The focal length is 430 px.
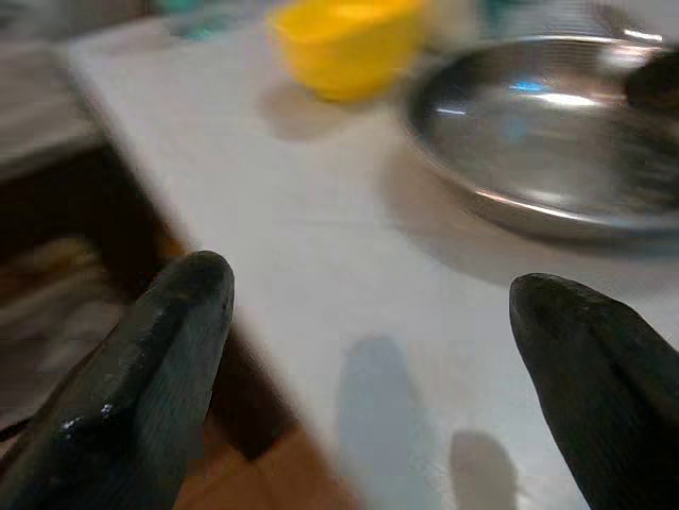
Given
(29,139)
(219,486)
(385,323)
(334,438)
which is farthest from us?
(219,486)

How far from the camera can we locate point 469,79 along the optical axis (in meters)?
0.260

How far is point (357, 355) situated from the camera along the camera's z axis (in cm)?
16.5

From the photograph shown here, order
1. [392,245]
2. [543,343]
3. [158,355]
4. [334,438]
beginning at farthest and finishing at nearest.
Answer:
[392,245] > [334,438] > [543,343] > [158,355]

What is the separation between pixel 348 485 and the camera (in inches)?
5.27

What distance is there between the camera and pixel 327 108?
1.036 feet

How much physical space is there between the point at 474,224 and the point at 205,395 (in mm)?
159

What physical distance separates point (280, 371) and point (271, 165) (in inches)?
5.80

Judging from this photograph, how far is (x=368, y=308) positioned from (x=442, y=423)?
0.056 meters

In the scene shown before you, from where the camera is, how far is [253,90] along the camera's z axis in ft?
1.154

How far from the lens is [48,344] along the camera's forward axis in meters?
0.829

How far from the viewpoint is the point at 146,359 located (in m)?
0.060

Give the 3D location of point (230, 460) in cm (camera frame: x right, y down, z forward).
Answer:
(-22.7, 41.0, 86.1)

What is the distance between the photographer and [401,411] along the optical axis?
5.78 inches

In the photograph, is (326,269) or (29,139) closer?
(326,269)

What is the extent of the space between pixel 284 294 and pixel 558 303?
0.420ft

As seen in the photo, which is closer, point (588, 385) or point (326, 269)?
point (588, 385)

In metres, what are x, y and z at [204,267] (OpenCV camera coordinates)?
(-0.028, 0.002, 0.088)

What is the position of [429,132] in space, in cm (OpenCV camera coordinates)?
(4.8, -7.0, 24.3)

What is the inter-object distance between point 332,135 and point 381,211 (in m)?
0.089

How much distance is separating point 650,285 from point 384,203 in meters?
0.123

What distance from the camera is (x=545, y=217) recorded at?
0.170 metres

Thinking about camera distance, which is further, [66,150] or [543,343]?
[66,150]
